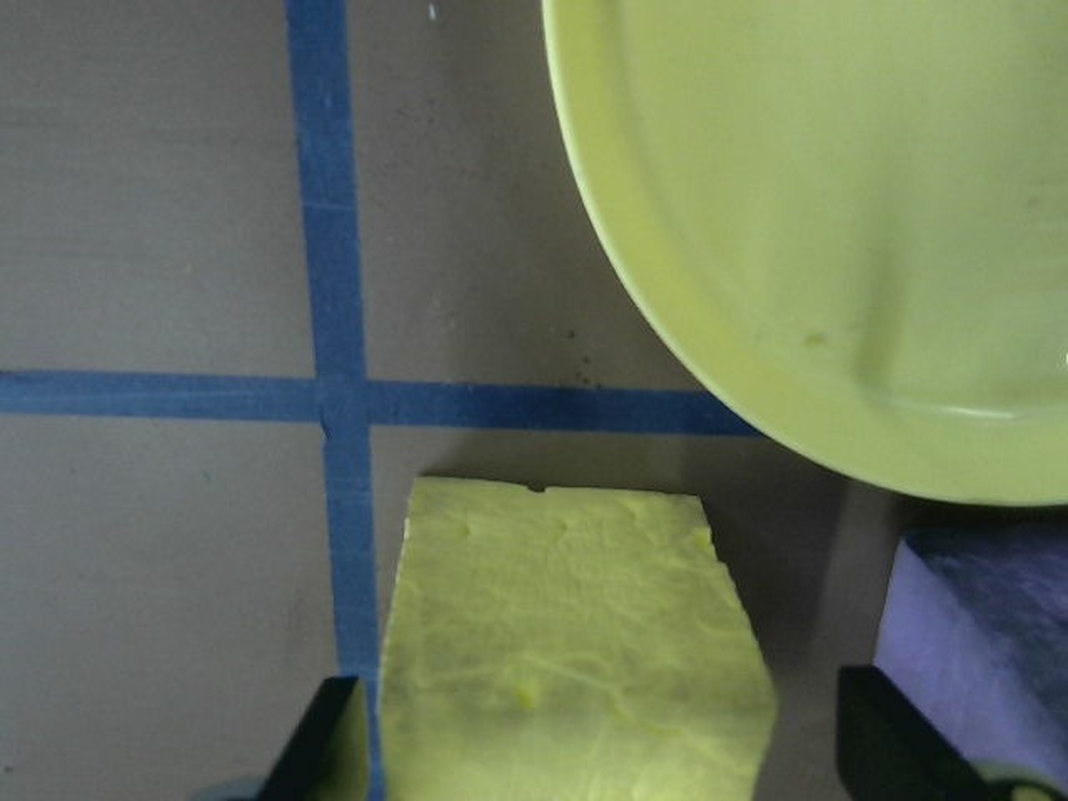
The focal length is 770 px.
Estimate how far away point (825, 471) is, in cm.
16.7
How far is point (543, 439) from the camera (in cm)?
16.2
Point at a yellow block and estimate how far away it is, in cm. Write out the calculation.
Position in the image: (568, 653)
Edge pixels: (384, 639), (755, 639)
Size in pixels = 755 − 384 = 371 px
Actual size ≈ 6.0 cm
Distance = focal length × actual size ÷ size in pixels = 770 × 6.0 ÷ 371 = 12.5 cm
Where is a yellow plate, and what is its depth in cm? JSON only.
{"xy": [835, 217], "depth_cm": 14.0}
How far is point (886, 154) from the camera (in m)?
0.14
